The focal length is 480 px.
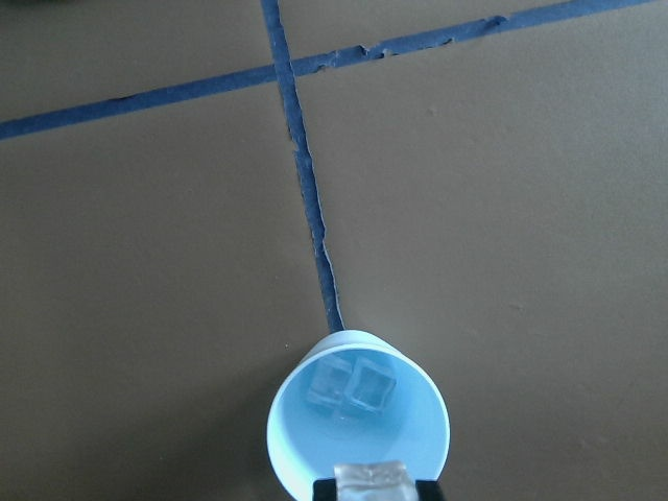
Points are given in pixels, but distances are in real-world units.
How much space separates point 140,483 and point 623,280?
31.2cm

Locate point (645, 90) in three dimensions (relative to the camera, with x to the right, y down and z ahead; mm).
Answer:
(181, -93, 280)

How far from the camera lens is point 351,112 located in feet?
0.923

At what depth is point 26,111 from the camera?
0.282 m

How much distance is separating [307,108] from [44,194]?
163 mm

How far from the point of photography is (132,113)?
28.2 cm

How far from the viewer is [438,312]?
285mm

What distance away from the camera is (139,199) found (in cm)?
28.4

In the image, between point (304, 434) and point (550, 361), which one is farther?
point (550, 361)

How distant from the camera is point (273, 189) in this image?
28.3cm

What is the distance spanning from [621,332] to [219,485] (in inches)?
10.08

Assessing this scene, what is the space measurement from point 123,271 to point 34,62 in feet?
0.436

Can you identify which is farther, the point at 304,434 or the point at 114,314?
the point at 114,314

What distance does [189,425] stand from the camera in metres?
0.288

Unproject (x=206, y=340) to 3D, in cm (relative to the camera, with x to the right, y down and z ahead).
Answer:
(-7.7, 5.5, 28.6)

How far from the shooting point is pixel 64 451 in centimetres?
28.9

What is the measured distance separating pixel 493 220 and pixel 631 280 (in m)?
0.090

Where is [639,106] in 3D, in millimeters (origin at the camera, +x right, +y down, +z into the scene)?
(177, -83, 281)

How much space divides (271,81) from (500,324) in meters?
0.195

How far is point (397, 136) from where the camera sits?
282mm
